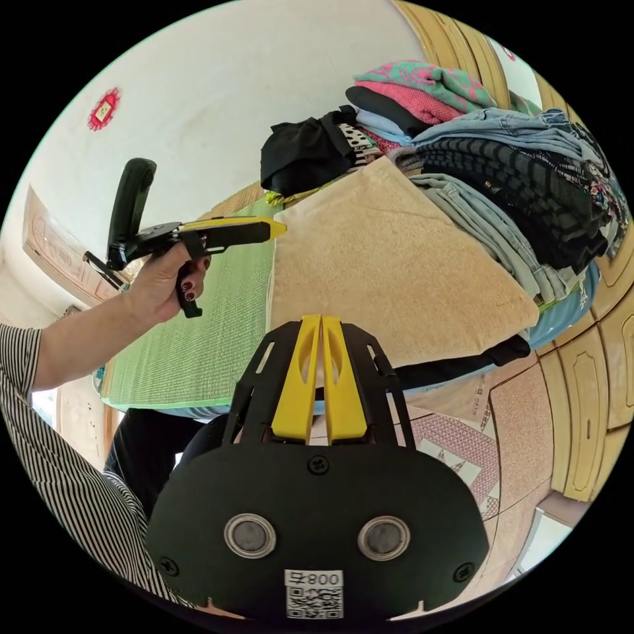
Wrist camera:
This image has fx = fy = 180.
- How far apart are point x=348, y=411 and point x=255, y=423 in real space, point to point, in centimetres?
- approximately 4cm
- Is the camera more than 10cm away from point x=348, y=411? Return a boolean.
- false
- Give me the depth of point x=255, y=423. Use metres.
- approximately 0.06m
